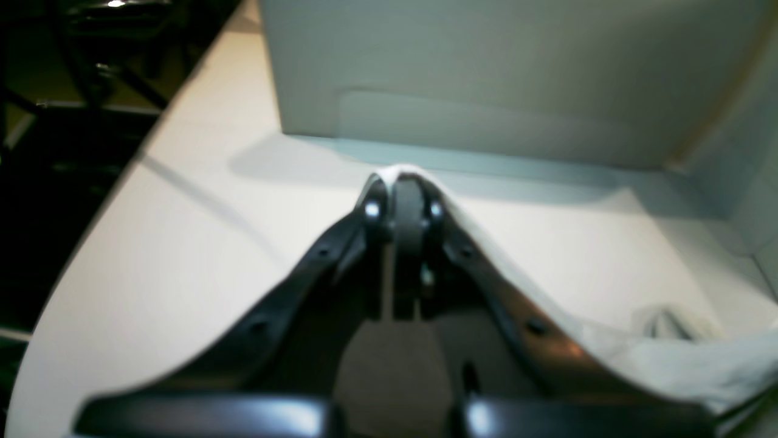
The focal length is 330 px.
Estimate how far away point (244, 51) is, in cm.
76.3
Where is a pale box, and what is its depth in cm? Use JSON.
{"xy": [487, 79], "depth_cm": 51.9}
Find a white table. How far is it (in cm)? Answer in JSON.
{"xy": [183, 256], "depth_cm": 41.5}
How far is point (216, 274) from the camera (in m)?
0.404
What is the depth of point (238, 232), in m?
0.447
